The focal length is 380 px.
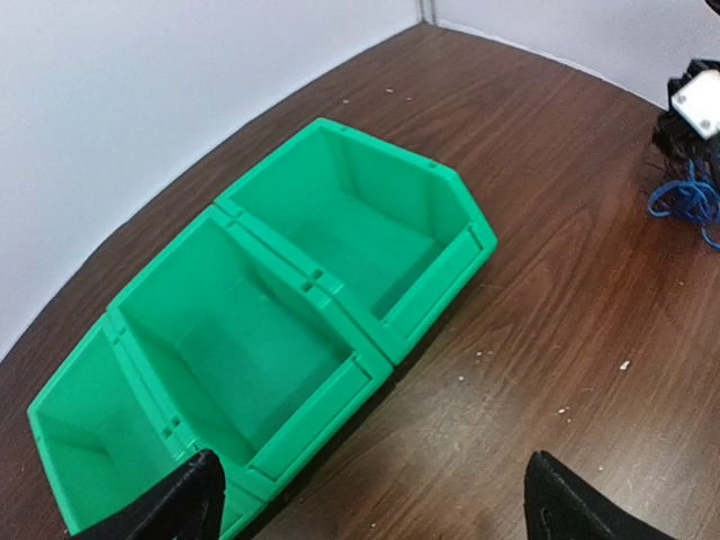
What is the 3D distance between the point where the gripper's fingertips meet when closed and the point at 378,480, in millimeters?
155

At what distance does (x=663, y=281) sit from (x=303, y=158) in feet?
1.074

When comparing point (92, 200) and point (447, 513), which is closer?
point (447, 513)

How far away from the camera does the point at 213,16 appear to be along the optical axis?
0.375m

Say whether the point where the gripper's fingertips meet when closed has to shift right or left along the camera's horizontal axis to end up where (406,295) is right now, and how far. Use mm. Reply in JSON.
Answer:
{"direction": "right", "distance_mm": 23}

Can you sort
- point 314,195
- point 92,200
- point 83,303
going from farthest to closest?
point 92,200, point 83,303, point 314,195

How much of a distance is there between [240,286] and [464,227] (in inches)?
7.77

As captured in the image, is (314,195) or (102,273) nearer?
(314,195)

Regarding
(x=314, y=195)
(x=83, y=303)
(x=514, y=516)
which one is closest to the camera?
(x=514, y=516)

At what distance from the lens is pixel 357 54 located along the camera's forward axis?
0.532 metres

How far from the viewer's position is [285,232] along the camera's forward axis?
1.125 feet

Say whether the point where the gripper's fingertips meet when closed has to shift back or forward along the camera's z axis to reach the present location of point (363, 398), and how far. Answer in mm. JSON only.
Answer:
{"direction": "forward", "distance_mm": 136}

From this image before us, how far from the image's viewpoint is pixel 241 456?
0.213 metres

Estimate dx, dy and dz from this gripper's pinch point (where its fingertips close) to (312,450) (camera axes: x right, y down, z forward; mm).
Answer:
(-36, 51, 121)

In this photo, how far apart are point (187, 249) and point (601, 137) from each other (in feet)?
1.406

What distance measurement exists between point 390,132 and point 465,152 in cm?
9.1

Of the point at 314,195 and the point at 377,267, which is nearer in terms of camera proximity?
the point at 377,267

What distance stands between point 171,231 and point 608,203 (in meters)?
0.461

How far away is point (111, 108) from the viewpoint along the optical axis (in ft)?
1.168

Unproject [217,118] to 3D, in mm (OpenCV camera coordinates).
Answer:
(-214, -228, 471)

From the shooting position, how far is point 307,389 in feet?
0.871

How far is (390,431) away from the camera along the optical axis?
0.243 meters

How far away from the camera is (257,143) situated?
44.6cm

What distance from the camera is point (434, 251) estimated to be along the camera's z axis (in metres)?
0.309

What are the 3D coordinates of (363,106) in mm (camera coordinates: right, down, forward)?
(-7, -220, 442)

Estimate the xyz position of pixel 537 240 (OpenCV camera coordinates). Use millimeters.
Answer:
(142, -35, 298)

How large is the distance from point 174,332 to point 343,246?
167 mm
